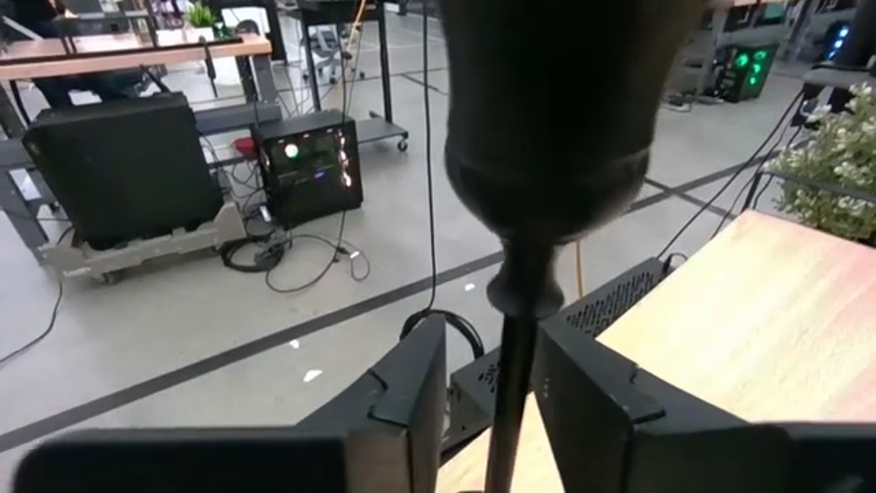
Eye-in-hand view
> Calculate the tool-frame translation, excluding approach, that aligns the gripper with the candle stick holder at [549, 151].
Slide 3 millimeters to the right and 48 millimeters up.
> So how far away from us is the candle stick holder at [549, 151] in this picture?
I'd say 53 millimeters.
